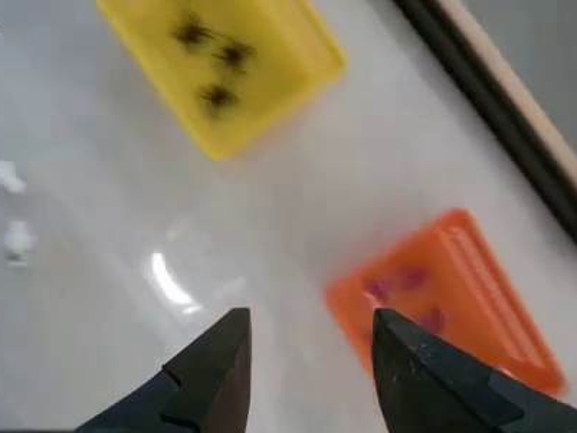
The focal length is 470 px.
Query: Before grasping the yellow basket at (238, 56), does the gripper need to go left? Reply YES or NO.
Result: YES.
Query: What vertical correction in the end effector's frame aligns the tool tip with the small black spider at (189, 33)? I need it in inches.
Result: Up 3.5 inches.
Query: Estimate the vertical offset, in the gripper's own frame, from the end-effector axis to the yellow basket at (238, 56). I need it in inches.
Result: Up 2.9 inches.
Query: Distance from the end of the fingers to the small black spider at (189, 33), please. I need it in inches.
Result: 12.4 inches.
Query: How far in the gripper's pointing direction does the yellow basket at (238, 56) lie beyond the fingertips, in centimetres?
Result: 28.8 centimetres.
